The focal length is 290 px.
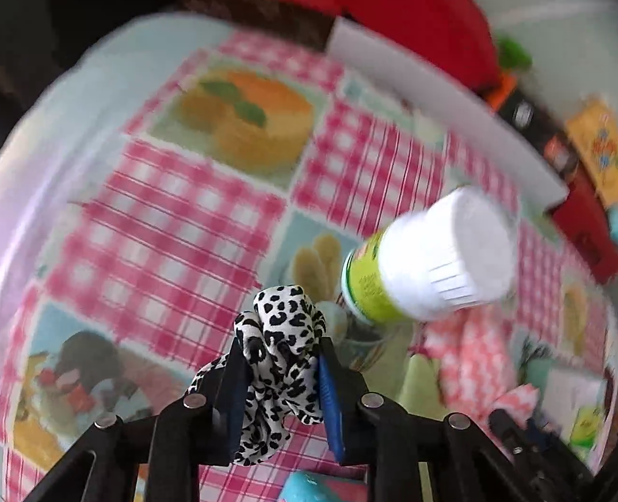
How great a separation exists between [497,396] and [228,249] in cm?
21.8

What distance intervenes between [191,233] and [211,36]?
219 mm

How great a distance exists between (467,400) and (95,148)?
1.045ft

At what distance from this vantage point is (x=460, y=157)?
0.269 metres

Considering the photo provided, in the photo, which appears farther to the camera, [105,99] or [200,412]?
[105,99]

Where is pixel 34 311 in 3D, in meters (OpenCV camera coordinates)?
(-0.165, 0.034, 0.116)

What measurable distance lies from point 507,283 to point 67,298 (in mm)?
229

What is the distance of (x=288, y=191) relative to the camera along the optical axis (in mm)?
198

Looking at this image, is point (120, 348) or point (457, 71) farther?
point (457, 71)

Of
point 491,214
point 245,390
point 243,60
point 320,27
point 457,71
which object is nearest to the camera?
point 245,390

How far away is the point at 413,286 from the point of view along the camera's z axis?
0.124 m

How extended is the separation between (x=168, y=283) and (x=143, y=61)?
0.690 feet

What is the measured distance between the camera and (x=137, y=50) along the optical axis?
0.648 feet

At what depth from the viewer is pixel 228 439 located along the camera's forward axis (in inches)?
2.45

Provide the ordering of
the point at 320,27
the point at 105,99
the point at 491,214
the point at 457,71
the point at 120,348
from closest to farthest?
the point at 491,214, the point at 120,348, the point at 105,99, the point at 457,71, the point at 320,27

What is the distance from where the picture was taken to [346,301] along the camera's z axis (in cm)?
18.2

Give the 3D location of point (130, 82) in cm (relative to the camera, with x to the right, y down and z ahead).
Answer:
(-14.5, -14.8, 18.4)

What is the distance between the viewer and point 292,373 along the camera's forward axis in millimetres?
99

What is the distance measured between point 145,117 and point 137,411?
203 mm

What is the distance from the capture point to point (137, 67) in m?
0.191

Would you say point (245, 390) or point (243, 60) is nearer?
point (245, 390)

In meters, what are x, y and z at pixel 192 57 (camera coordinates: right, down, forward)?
(-0.100, -0.180, 0.210)

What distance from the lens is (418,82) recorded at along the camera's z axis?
293mm
